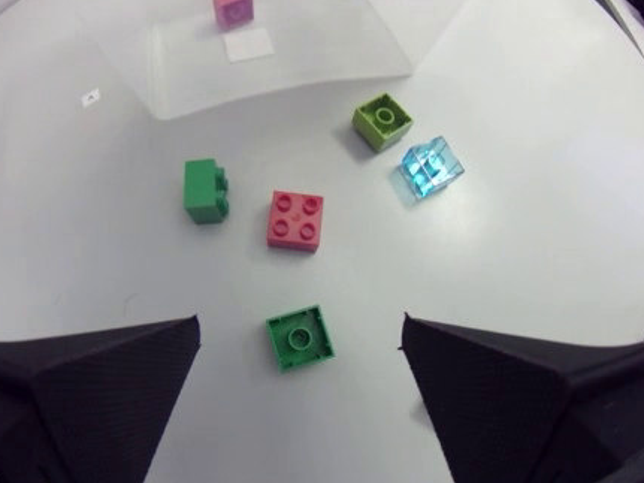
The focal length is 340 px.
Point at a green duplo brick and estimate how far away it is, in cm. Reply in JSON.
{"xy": [205, 183], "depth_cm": 19.5}
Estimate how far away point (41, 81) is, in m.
0.25
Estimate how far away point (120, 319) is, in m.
0.20
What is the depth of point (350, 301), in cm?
21.2
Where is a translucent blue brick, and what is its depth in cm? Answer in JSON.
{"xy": [431, 168], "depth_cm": 22.1}
